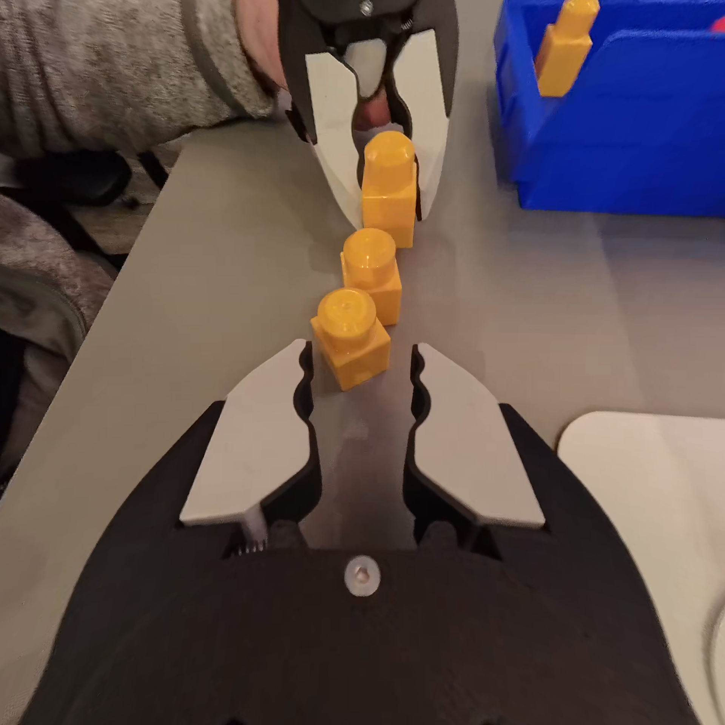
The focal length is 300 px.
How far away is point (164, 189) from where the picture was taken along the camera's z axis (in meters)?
0.260

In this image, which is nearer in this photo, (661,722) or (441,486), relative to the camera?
(661,722)

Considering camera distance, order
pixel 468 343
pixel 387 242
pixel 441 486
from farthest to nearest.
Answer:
1. pixel 468 343
2. pixel 387 242
3. pixel 441 486

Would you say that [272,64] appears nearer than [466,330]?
No

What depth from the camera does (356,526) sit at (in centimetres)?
15.2

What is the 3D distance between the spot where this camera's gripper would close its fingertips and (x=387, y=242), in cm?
5.5

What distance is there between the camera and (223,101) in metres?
0.265

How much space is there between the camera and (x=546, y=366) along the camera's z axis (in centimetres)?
18.3

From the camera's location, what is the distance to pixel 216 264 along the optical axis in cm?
22.5

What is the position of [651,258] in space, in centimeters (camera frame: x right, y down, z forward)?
(20.2, -7.2, 21.2)

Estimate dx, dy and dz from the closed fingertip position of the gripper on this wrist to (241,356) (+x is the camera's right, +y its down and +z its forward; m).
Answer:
(-0.077, 0.004, 0.048)

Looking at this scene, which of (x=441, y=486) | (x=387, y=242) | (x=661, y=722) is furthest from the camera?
(x=387, y=242)

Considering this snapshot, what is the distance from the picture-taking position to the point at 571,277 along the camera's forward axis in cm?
20.8

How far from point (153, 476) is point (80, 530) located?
14.2 cm

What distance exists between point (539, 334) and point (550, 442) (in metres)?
0.067

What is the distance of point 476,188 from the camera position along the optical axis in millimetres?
247

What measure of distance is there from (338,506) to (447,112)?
0.233 metres

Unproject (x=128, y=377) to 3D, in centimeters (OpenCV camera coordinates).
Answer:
(-14.6, 0.9, 19.0)

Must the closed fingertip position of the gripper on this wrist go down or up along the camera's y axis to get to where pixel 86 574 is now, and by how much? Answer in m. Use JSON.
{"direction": "down", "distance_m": 0.045}

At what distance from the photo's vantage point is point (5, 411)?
0.717 ft

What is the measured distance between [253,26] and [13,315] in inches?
10.31

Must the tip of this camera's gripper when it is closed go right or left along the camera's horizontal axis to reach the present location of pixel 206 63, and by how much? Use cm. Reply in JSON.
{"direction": "left", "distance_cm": 12.2}

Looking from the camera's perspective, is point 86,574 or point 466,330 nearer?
point 86,574

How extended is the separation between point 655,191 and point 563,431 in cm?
18.4

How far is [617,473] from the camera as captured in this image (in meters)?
0.155

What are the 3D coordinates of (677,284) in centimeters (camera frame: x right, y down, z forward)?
(21.0, -5.2, 20.3)

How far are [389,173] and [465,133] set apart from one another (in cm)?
17.6
